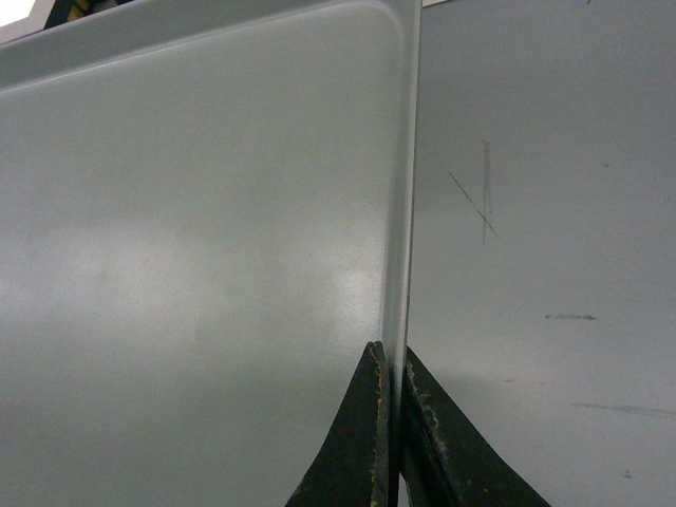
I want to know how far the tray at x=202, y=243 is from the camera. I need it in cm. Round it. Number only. 13
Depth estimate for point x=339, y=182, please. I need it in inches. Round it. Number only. 5
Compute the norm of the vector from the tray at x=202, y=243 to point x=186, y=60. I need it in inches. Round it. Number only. 3
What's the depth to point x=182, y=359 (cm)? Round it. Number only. 12
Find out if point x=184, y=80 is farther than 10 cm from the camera Yes
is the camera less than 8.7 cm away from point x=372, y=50 No
